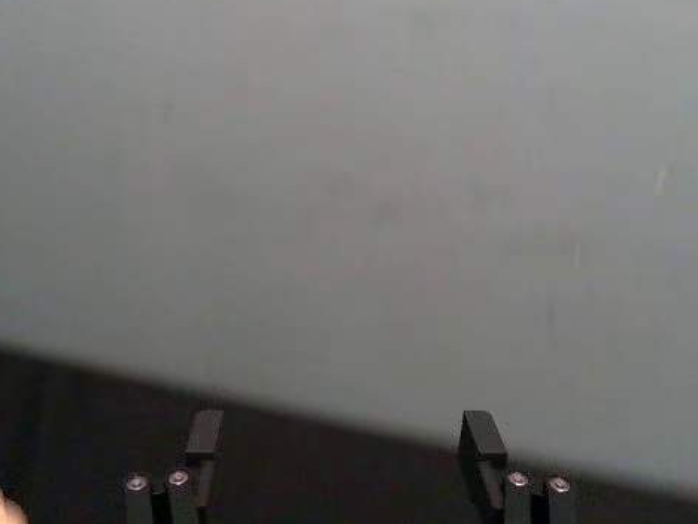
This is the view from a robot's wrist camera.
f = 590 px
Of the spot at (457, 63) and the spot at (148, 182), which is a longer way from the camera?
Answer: the spot at (148, 182)
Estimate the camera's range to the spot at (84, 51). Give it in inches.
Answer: 16 in
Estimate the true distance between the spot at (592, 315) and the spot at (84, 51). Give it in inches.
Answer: 15 in
